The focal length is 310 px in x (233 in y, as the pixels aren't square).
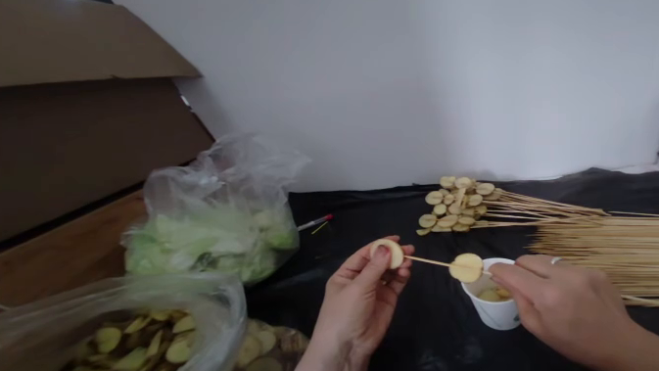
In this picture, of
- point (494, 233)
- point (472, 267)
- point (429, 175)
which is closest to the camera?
point (472, 267)

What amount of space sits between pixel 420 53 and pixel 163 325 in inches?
27.61

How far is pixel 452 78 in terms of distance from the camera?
1.945 ft

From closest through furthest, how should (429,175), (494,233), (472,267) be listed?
(472,267) < (494,233) < (429,175)

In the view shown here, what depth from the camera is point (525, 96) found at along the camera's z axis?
0.54 metres

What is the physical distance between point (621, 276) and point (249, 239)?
50.6 cm

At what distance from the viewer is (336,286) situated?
306 millimetres

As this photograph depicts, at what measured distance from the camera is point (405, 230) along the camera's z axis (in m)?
0.56

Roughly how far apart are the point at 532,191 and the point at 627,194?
0.18 metres

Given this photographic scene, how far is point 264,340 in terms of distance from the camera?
0.36 m

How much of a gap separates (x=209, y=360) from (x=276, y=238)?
0.920 ft

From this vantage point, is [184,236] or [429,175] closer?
[184,236]

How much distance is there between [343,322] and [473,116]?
1.824 feet

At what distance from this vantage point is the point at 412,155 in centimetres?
66.7

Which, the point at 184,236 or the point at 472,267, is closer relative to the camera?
the point at 472,267

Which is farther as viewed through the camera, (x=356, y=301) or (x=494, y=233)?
(x=494, y=233)

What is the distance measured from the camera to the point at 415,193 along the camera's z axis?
68.6 cm

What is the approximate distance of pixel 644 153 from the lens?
474mm

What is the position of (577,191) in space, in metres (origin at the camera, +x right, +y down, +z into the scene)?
(0.465, 0.015, 0.472)

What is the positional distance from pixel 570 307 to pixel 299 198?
26.86 inches

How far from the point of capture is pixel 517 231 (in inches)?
17.20

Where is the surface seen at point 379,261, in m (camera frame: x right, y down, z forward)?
(0.047, 0.097, 0.299)

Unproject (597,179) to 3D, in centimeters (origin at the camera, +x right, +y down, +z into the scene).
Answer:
(53.7, -1.9, 48.8)
